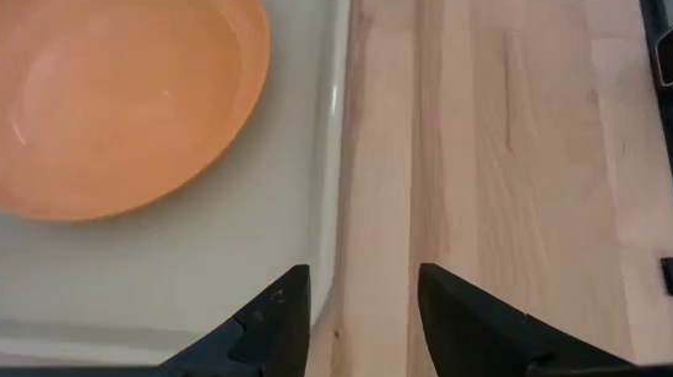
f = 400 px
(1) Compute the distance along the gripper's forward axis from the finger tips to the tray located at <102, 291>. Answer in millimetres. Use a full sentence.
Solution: Depth-wise, along the approach, the tray located at <102, 291> lies in front of the fingers by 138 millimetres.
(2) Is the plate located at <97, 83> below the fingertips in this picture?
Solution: No.
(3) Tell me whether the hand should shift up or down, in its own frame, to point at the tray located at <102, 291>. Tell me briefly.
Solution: Go down.
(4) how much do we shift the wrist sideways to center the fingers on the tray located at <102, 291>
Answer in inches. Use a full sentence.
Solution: The lateral offset of the tray located at <102, 291> from the gripper fingertips is 6.5 inches left.
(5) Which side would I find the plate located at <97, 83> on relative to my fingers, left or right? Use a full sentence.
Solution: The side of the gripper that the plate located at <97, 83> is on is the left.
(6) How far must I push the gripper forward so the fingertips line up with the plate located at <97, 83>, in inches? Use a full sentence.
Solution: Ignoring sideways offset, the plate located at <97, 83> is ahead of the fingertips along the approach axis by 9.2 inches.
